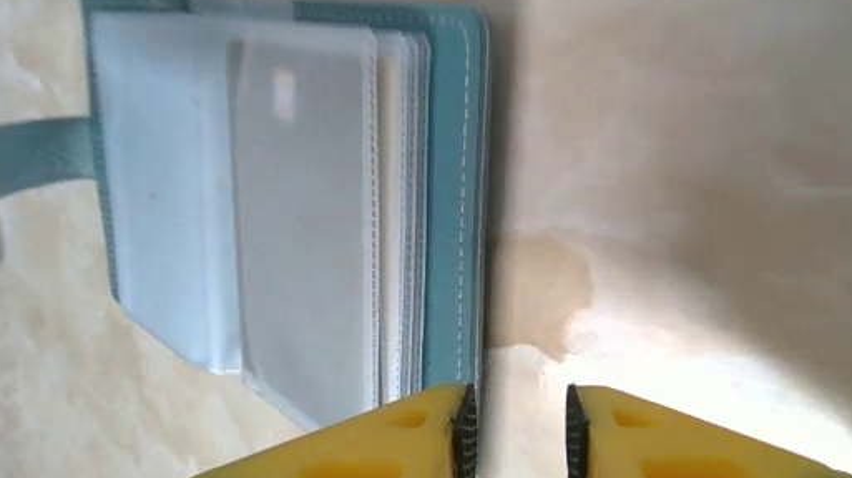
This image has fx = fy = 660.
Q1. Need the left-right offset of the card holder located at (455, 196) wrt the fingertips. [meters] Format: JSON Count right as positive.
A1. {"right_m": -0.012}

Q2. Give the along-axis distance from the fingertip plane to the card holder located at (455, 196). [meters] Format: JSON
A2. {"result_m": 0.039}

